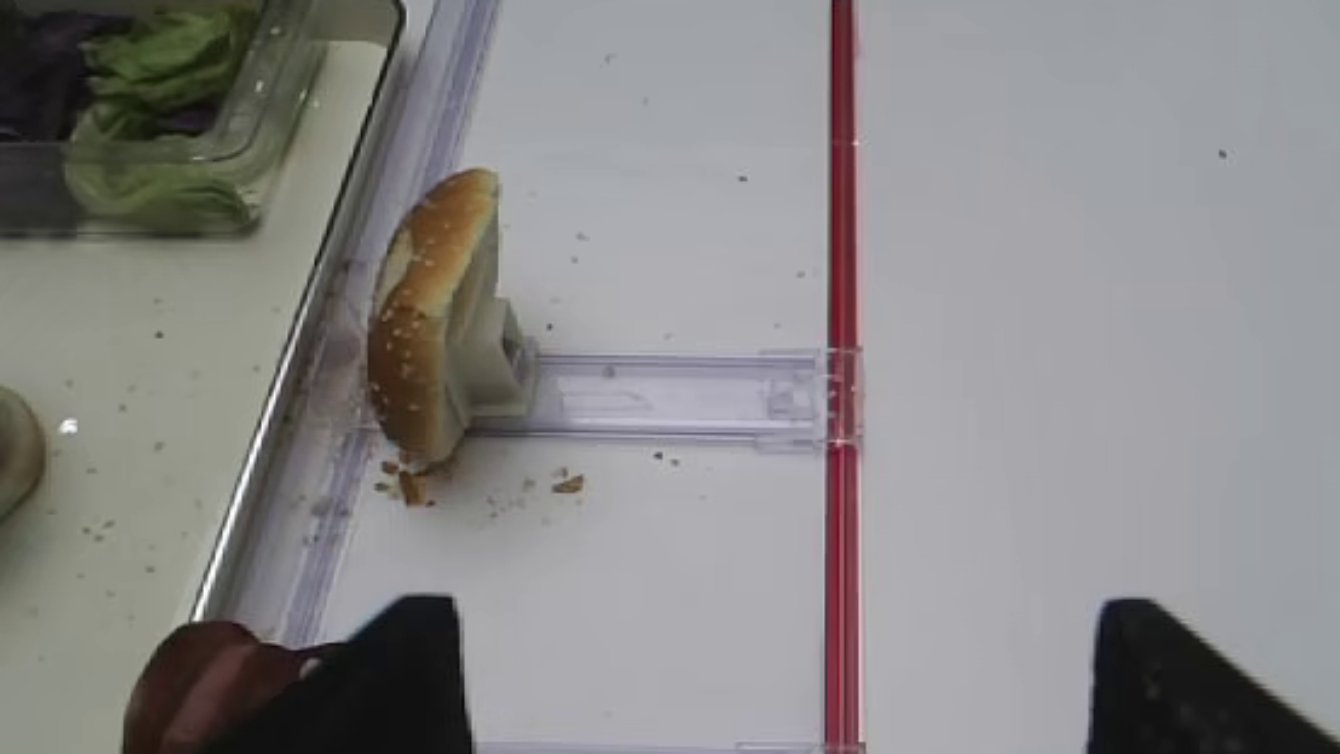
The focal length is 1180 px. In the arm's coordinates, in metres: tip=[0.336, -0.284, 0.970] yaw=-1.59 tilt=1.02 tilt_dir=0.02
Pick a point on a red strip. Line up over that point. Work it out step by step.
Red strip: at (840, 702)
Where the gripper would land: below the picture
Error right in the picture ≈ 0.005 m
Error up in the picture ≈ 0.082 m
Picture right, in the arm's axes = (cos(yaw), sin(yaw)) = (cos(-1.59), sin(-1.59)) = (-0.019, -1.000)
Picture up, in the arm's axes = (-sin(yaw), cos(yaw)) = (1.000, -0.019)
Move = error right × picture right + error up × picture up = 0.005 × (-0.019, -1.000) + 0.082 × (1.000, -0.019) = (0.082, -0.007) m
Goal = tip + move = (0.336, -0.284) + (0.082, -0.007) = (0.418, -0.291) m
Length of the move = √(0.082² + (-0.007)²) = 0.082 m
Lined up already (within 0.02 m)? 0.082 ≥ 0.02, so no
